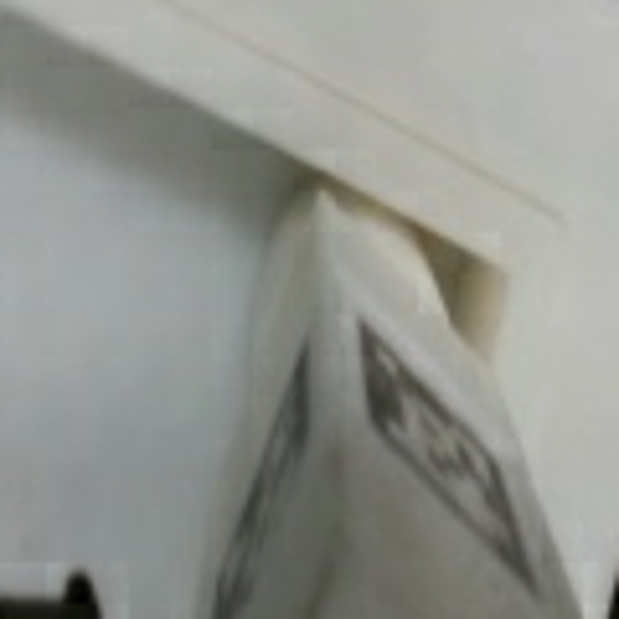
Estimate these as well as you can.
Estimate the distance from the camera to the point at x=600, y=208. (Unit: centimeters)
11.9 cm
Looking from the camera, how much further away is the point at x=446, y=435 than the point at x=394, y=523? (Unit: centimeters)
2.3 cm
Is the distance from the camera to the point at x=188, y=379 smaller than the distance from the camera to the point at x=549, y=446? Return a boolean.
false
